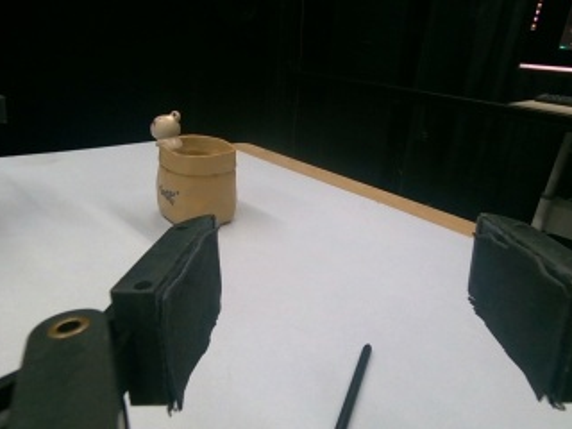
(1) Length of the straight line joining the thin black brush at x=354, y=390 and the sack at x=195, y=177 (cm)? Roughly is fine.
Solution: Close to 23 cm.
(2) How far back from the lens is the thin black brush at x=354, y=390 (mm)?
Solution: 215 mm, roughly.
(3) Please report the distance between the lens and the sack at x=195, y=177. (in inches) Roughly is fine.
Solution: It's roughly 14 in from the lens.
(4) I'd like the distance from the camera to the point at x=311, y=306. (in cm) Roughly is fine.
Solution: I'd estimate 29 cm.
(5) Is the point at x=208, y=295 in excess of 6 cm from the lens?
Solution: yes
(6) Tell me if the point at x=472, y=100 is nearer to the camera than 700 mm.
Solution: no
